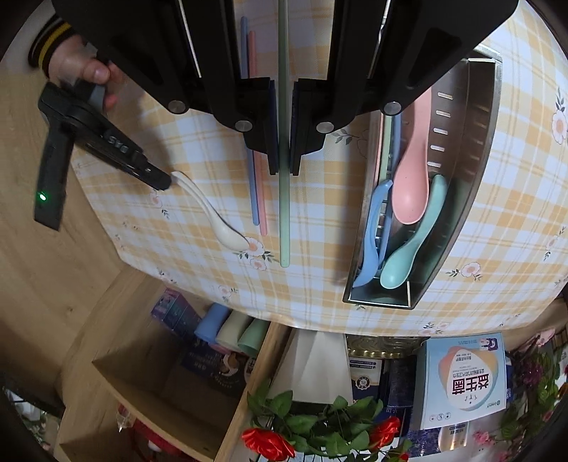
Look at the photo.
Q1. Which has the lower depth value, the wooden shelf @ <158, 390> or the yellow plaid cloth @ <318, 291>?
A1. the yellow plaid cloth

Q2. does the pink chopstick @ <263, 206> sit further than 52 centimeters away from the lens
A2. no

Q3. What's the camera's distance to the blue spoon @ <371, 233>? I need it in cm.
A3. 20 centimeters

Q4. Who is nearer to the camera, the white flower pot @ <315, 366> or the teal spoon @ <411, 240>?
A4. the teal spoon

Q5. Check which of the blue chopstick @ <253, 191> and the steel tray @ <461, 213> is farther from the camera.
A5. the blue chopstick

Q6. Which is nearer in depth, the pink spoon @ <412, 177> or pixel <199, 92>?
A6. pixel <199, 92>

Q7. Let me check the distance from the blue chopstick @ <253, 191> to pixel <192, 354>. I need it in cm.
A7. 67 centimeters

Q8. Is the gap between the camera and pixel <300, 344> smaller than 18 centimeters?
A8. no

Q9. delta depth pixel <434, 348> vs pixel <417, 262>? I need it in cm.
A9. 14 centimeters

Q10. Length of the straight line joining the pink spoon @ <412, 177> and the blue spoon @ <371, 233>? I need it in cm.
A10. 7 centimeters

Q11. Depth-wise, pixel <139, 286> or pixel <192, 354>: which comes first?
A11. pixel <139, 286>

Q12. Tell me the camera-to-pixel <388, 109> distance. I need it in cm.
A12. 6 centimeters

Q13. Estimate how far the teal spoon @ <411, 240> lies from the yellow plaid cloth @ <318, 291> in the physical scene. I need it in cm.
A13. 18 centimeters

